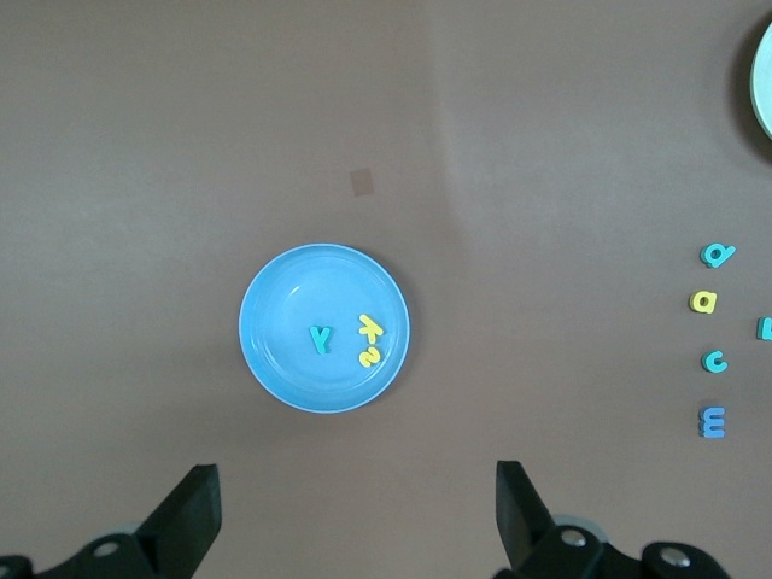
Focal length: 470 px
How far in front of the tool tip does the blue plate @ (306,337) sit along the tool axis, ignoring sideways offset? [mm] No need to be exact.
394 mm.

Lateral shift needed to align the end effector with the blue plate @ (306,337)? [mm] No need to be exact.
89 mm to the left.

